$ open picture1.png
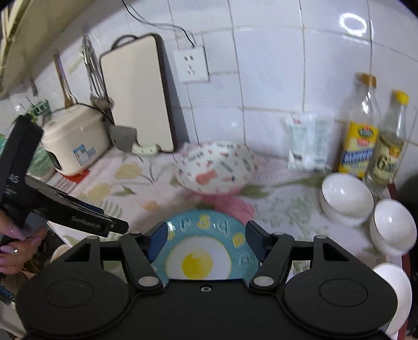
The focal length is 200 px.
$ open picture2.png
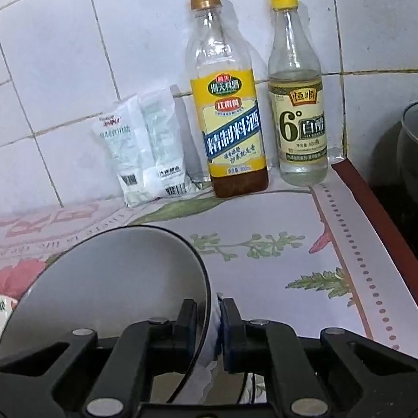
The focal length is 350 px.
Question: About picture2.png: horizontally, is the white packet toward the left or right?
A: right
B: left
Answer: B: left

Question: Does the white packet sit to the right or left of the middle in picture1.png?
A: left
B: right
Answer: B: right

